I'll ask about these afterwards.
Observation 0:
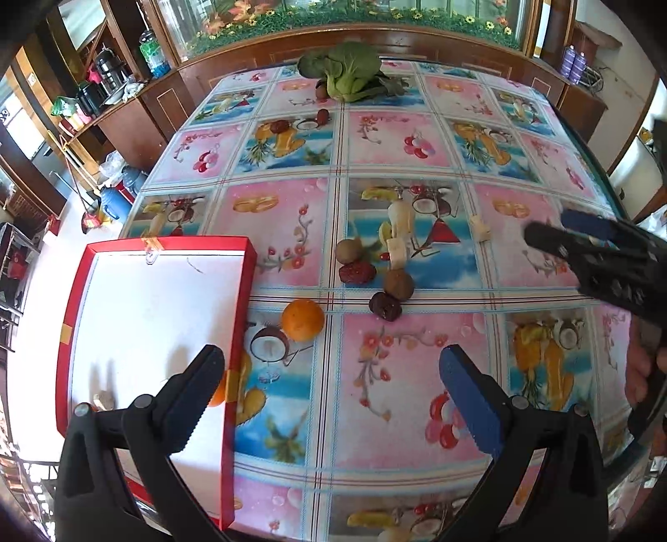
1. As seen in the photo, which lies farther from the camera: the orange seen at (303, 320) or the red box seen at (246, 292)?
the red box
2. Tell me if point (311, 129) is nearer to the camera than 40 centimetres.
yes
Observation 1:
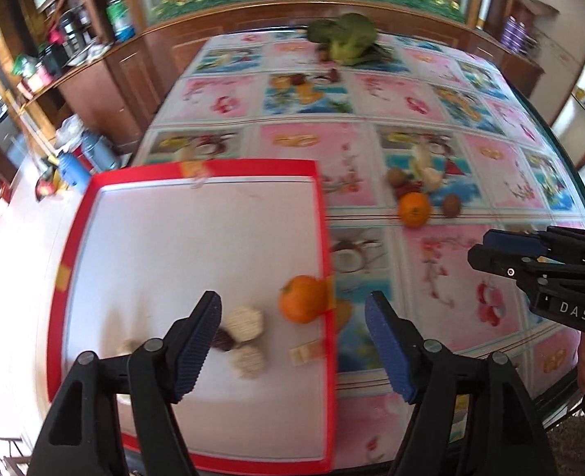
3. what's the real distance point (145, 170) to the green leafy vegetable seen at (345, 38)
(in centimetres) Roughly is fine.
37 centimetres
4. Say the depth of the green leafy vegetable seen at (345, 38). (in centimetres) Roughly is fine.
32 centimetres
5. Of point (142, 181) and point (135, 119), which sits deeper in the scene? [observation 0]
point (142, 181)
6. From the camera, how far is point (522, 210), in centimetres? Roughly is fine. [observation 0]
23 centimetres
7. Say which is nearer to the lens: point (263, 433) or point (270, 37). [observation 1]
point (263, 433)
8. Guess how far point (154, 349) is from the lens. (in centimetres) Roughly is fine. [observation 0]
20 centimetres
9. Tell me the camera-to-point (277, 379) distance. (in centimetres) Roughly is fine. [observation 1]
16 centimetres
